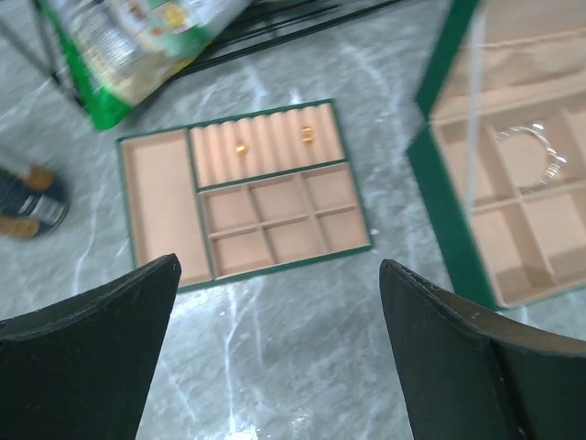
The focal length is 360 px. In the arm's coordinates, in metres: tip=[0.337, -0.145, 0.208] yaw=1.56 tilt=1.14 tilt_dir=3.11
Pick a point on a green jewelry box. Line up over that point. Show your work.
Green jewelry box: at (251, 194)
Where the gripper would land: (274, 294)
Error right in the picture: about -0.026 m
Error up in the picture: about 0.095 m
Picture right, in the arm's axes = (cos(yaw), sin(yaw)) = (cos(1.56), sin(1.56)) = (0.011, 1.000)
Picture up, in the arm's axes = (-sin(yaw), cos(yaw)) = (-1.000, 0.011)
Move = error right * picture right + error up * picture up = -0.026 * (0.011, 1.000) + 0.095 * (-1.000, 0.011) = (-0.095, -0.025) m
Goal = tip + move = (0.337, -0.145) + (-0.095, -0.025) = (0.242, -0.170) m
Distance to move = sqrt((-0.095)^2 + (-0.025)^2) = 0.098 m
Lined up before moving (within 0.02 m)? 0.098 >= 0.02, so no
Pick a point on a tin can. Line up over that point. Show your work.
Tin can: at (33, 194)
Where the gripper would land: (274, 294)
Error right in the picture: about -0.203 m
Error up in the picture: about 0.074 m
Picture right, in the arm's axes = (cos(yaw), sin(yaw)) = (cos(1.56), sin(1.56)) = (0.011, 1.000)
Picture up, in the arm's axes = (-sin(yaw), cos(yaw)) = (-1.000, 0.011)
Move = error right * picture right + error up * picture up = -0.203 * (0.011, 1.000) + 0.074 * (-1.000, 0.011) = (-0.076, -0.202) m
Goal = tip + move = (0.337, -0.145) + (-0.076, -0.202) = (0.261, -0.347) m
Distance to move = sqrt((-0.076)^2 + (-0.202)^2) = 0.216 m
Lined up before moving (within 0.02 m)? 0.216 >= 0.02, so no
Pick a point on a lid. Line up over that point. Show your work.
Lid: at (529, 52)
Where the gripper would land: (274, 294)
Error right in the picture: about 0.209 m
Error up in the picture: about 0.197 m
Picture right, in the arm's axes = (cos(yaw), sin(yaw)) = (cos(1.56), sin(1.56)) = (0.011, 1.000)
Picture up, in the arm's axes = (-sin(yaw), cos(yaw)) = (-1.000, 0.011)
Move = error right * picture right + error up * picture up = 0.209 * (0.011, 1.000) + 0.197 * (-1.000, 0.011) = (-0.195, 0.211) m
Goal = tip + move = (0.337, -0.145) + (-0.195, 0.211) = (0.142, 0.066) m
Distance to move = sqrt((-0.195)^2 + 0.211^2) = 0.287 m
Lined up before moving (within 0.02 m)? 0.287 >= 0.02, so no
